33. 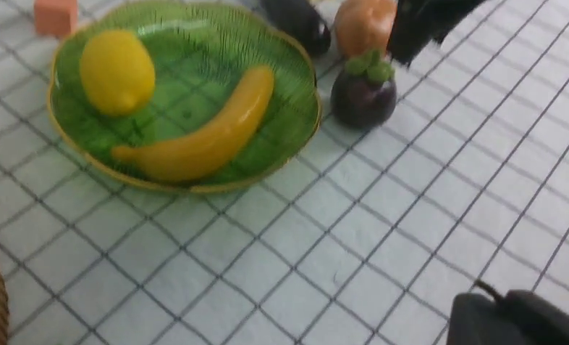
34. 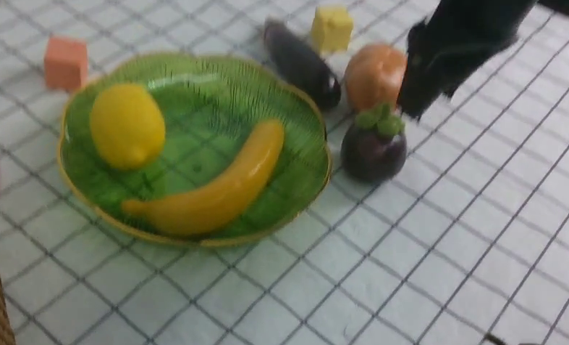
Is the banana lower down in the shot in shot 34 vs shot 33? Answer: yes
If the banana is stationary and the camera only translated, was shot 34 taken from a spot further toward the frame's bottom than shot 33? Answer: no
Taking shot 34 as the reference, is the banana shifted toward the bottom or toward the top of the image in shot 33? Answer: toward the top
